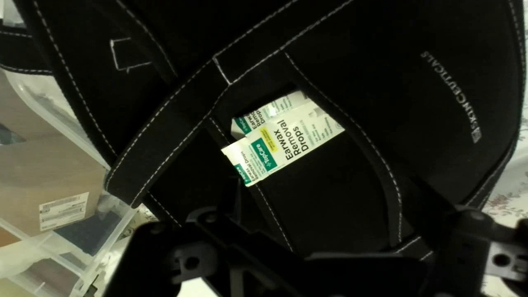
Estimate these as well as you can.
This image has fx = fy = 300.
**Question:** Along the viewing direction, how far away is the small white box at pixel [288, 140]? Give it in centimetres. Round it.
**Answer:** 25 cm

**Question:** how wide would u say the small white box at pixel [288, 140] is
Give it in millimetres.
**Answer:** 41 mm

